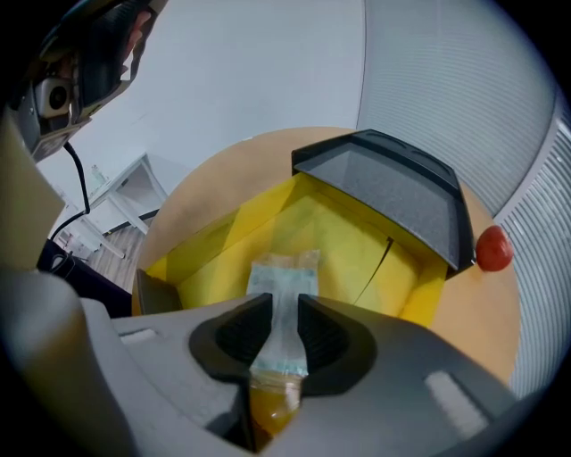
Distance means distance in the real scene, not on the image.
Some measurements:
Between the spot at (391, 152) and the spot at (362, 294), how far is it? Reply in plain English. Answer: ~22.4 centimeters
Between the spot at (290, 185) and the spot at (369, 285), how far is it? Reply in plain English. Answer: ~15.5 centimeters
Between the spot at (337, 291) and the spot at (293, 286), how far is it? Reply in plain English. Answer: ~4.7 centimeters
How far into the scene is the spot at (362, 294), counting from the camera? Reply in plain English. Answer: It's roughly 12.3 centimeters from the lens.
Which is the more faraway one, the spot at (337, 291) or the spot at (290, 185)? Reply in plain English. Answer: Probably the spot at (290, 185).
